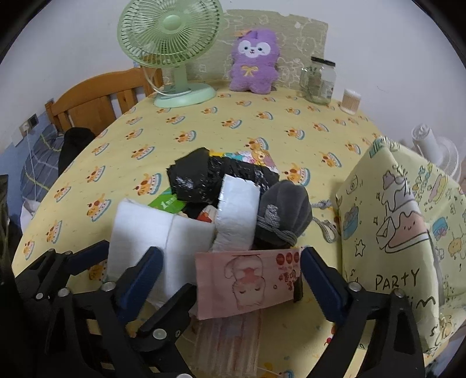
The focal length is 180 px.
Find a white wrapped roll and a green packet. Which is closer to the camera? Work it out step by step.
White wrapped roll: pixel (237, 215), depth ≈ 12.0 cm
Green packet: pixel (167, 202), depth ≈ 15.9 cm
Comparison: 12.0 < 15.9
Closer: white wrapped roll
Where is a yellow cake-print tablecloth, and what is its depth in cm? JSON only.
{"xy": [262, 122], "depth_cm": 31.2}
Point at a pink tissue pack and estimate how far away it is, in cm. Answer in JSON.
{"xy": [247, 279], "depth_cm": 9.8}
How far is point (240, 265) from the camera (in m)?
0.10
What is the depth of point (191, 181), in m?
0.14
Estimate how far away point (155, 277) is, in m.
0.09
